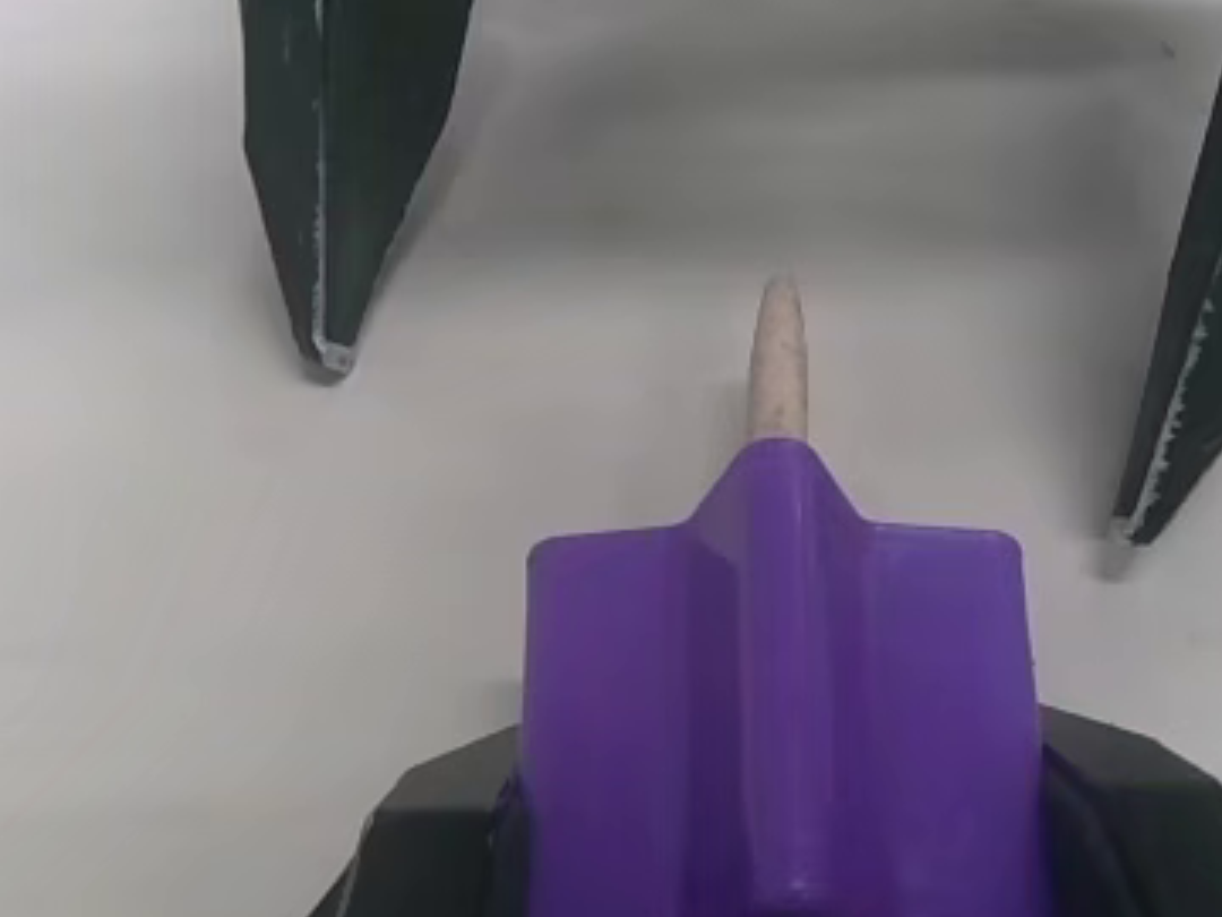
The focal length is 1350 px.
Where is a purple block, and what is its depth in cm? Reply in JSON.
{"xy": [785, 755], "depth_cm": 7.4}
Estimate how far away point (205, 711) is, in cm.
10.7
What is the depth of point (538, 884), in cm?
7.7
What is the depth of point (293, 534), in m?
0.116
